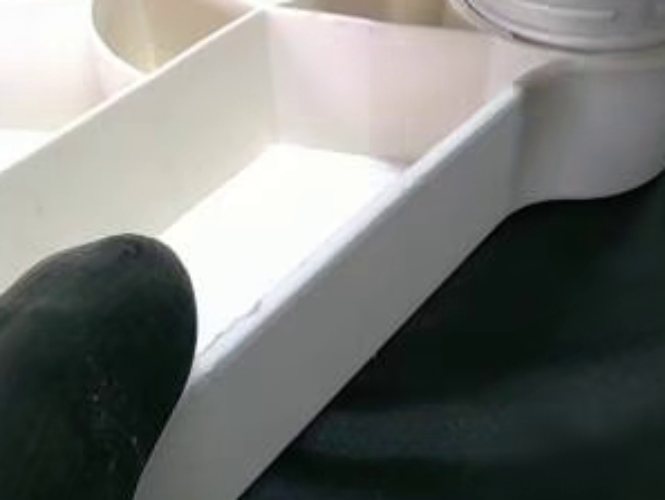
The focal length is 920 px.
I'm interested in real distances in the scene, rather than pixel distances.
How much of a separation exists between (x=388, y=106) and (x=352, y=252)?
0.062 metres

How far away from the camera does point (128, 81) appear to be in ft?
0.542

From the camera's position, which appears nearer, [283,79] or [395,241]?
[395,241]

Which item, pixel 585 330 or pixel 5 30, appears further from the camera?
pixel 5 30

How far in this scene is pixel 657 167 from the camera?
0.173 metres

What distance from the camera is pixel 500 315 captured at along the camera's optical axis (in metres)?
0.149

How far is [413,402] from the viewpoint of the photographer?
0.456 ft

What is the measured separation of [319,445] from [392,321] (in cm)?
2.2

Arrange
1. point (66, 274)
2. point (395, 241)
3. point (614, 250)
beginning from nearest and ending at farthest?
point (66, 274) < point (395, 241) < point (614, 250)

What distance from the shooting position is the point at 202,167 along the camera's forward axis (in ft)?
0.553

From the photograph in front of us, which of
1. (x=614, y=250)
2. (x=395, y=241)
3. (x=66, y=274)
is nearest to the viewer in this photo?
(x=66, y=274)

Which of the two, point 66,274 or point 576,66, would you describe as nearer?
point 66,274

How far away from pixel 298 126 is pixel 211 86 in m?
0.023

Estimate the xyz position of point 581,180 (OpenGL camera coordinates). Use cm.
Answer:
(4.7, 1.3, -16.8)

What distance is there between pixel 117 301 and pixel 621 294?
96mm

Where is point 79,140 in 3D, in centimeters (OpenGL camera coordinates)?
(-3.8, 1.7, -13.9)

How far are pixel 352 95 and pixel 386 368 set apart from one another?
57 mm

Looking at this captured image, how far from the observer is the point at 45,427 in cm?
6.8

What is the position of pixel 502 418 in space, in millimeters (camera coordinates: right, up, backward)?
(26, -25, -134)

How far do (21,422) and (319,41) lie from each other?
0.382ft

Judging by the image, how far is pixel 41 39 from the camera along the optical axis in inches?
7.12

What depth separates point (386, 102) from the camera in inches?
6.77

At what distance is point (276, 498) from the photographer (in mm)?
129
